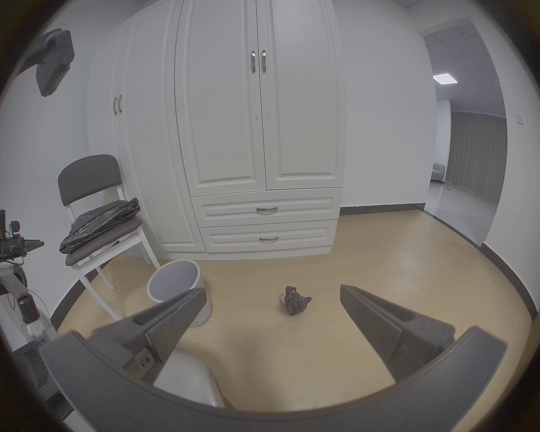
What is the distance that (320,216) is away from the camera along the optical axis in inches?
30.48

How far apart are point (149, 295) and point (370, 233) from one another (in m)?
1.469

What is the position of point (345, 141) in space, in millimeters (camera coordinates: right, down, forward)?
(361, -356, 600)

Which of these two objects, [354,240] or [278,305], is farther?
[354,240]

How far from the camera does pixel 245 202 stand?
2.391ft

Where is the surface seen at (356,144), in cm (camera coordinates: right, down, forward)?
(76.9, -62.8, 109.3)

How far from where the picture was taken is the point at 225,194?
70.7 cm

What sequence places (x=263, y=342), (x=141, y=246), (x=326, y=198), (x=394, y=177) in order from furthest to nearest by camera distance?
(x=394, y=177) > (x=141, y=246) > (x=326, y=198) > (x=263, y=342)

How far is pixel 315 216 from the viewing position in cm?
77.2

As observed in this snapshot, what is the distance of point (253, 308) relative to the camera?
0.605 metres

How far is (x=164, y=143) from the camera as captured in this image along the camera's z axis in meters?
0.574

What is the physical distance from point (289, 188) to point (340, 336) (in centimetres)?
69.6

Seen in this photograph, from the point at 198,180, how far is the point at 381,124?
1.556 m

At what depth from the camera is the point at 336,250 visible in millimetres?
934

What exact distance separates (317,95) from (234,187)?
0.576 metres

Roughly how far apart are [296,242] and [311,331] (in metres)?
0.479

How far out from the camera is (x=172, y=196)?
2.286 ft

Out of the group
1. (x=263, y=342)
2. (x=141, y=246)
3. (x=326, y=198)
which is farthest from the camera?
(x=141, y=246)

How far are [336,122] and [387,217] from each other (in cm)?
127.4

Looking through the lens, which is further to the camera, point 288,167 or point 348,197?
point 348,197

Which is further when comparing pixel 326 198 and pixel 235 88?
pixel 326 198

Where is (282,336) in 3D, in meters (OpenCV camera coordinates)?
(0.054, 0.481, 0.479)

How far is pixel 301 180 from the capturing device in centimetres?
68.7
